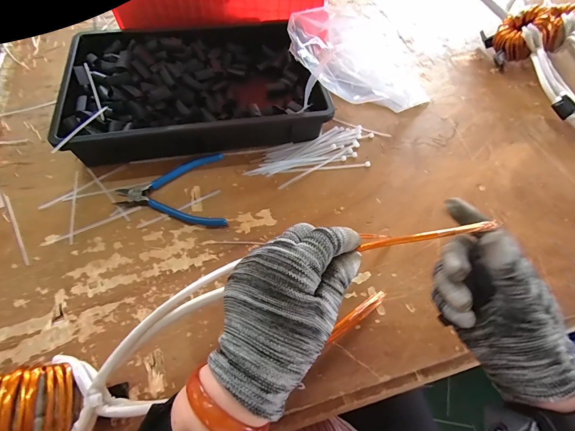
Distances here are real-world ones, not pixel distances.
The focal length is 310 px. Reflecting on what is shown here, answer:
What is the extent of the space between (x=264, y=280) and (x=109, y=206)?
308 millimetres

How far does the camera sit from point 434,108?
530 millimetres

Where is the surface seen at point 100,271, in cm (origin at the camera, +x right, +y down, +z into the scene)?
(-22.0, 6.6, 35.7)

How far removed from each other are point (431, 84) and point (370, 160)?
0.236 meters

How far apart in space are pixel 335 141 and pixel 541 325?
0.333m

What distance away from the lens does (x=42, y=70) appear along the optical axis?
0.529 metres

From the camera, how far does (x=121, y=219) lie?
1.288 ft

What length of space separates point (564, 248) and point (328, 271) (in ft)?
1.251

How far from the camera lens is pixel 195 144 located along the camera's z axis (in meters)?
0.437

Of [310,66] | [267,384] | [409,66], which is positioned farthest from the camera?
[409,66]

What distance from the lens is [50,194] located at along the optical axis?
1.330ft

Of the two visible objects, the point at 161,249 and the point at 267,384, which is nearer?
the point at 267,384

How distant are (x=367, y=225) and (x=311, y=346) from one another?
24.8 centimetres

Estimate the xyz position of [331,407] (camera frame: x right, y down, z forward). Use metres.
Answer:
(0.046, 0.200, 0.318)

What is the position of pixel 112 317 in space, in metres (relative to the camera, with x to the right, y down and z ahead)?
(-0.191, 0.111, 0.333)

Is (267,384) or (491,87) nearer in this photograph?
(267,384)

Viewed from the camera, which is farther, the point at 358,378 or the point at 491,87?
the point at 491,87

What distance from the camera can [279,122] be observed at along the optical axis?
42.6cm

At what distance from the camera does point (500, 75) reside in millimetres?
584

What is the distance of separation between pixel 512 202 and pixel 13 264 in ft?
2.142

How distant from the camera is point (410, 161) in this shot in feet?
1.538

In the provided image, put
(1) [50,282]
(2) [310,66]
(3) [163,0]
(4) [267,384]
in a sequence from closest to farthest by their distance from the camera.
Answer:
1. (4) [267,384]
2. (1) [50,282]
3. (2) [310,66]
4. (3) [163,0]

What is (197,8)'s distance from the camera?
1.745 ft
